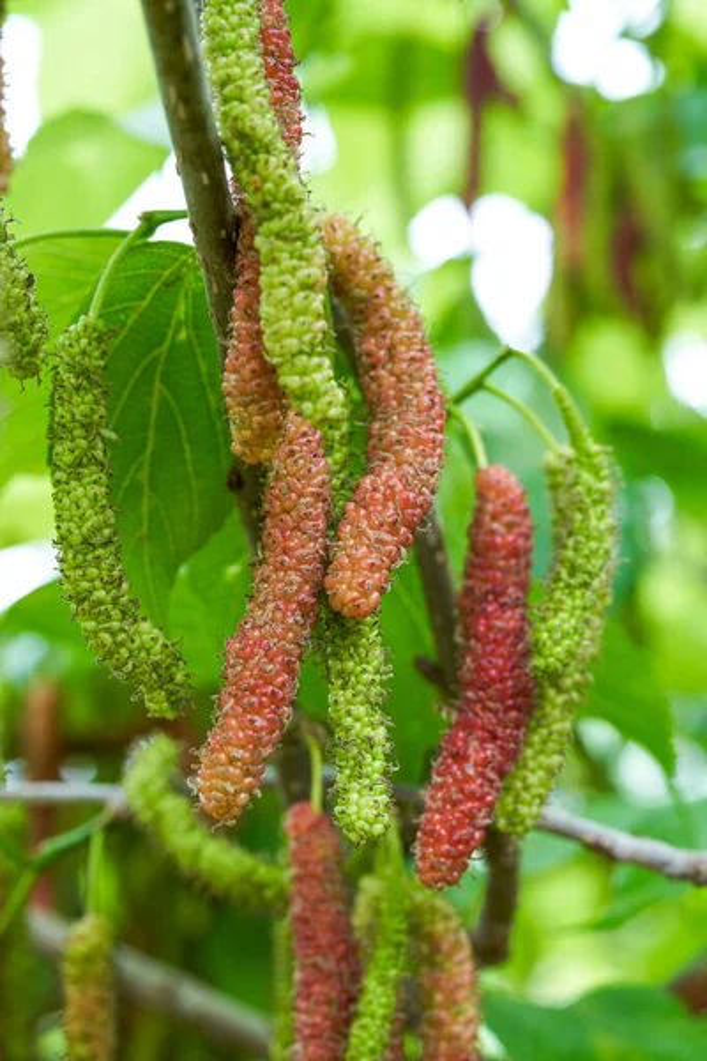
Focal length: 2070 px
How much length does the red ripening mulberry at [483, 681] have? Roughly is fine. Approximately 79 mm.
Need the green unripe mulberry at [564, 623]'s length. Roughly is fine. Looks like 78 mm.
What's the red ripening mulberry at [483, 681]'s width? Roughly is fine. 14 mm wide.
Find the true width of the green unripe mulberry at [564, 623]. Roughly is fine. Something like 13 mm.
